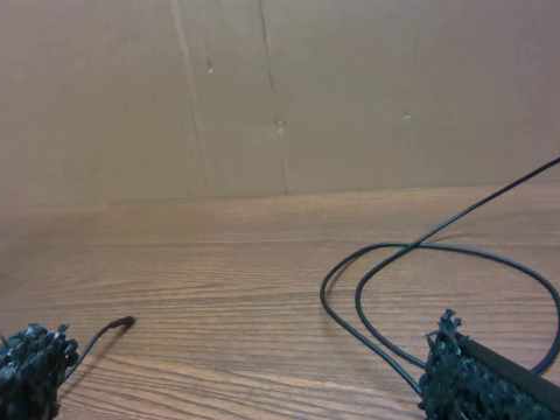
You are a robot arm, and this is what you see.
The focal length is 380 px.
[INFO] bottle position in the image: not found
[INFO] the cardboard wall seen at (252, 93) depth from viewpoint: 60.3 cm
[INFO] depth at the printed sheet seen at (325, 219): no printed sheet in this image
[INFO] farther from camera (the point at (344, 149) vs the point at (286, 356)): the point at (344, 149)
